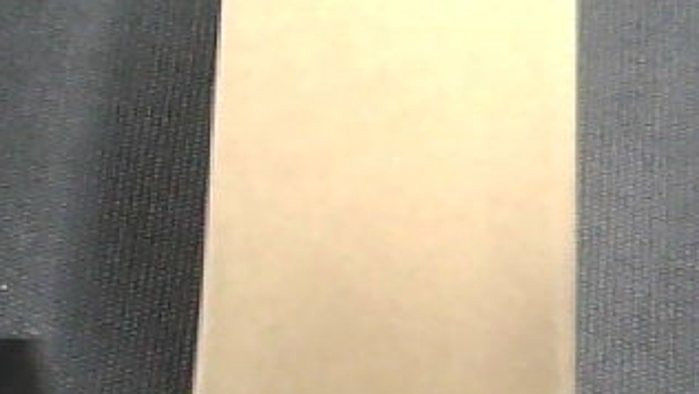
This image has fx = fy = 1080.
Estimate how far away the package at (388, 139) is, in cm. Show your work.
Actual size ≈ 4.6 cm
Edge pixels: (213, 139), (574, 139)
Size in the image = 574 − 213 = 361 px
Distance = focal length × actual size ÷ size in the image = 1080 × 4.6 ÷ 361 = 13.8 cm
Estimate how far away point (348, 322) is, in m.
0.131
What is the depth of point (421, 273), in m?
0.128
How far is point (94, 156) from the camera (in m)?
0.309
